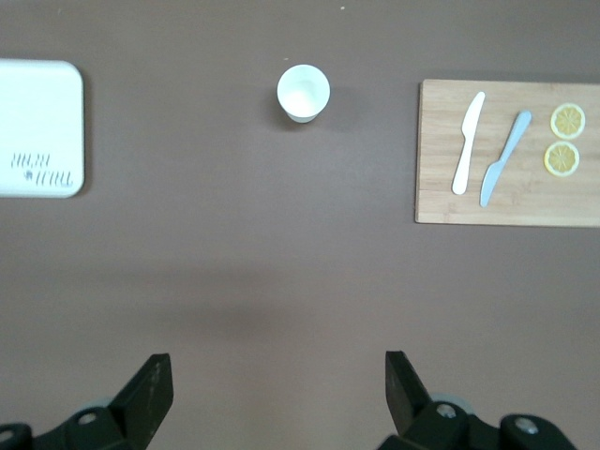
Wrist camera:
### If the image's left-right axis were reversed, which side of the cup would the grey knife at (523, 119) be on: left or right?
left

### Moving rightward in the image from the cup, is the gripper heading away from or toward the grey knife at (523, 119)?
toward

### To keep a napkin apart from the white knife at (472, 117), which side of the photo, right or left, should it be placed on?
left

